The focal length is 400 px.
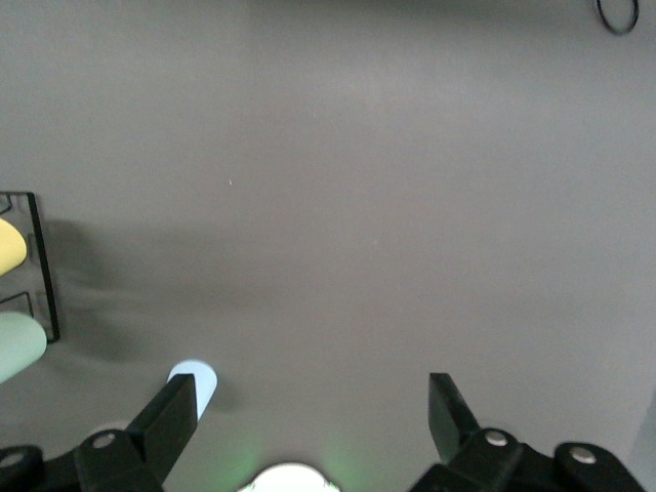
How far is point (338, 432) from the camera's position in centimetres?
70.1

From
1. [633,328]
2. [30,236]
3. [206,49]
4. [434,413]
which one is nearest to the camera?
[434,413]

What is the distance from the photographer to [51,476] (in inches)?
3.98

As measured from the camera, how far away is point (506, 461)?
0.10 metres

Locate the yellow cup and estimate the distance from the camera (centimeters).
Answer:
[8, 247], 47.8 centimeters

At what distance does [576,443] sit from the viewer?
0.10 meters

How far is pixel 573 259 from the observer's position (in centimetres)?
64.2

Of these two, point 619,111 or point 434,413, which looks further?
point 619,111

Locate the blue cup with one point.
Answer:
(200, 384)

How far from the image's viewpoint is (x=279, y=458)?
70.6cm

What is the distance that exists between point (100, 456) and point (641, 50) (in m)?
0.75

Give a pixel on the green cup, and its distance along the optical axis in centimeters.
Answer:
(18, 347), 47.4 centimeters

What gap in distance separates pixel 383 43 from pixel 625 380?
732mm

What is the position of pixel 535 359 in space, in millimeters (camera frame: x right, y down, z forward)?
(361, 197, 693)

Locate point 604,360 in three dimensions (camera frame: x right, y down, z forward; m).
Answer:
(0.493, 0.203, 0.708)

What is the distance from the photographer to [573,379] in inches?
28.14

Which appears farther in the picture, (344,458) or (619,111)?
(344,458)

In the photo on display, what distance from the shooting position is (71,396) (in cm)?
63.1

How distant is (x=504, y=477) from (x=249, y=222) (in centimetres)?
51.7

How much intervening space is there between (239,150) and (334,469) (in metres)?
0.59
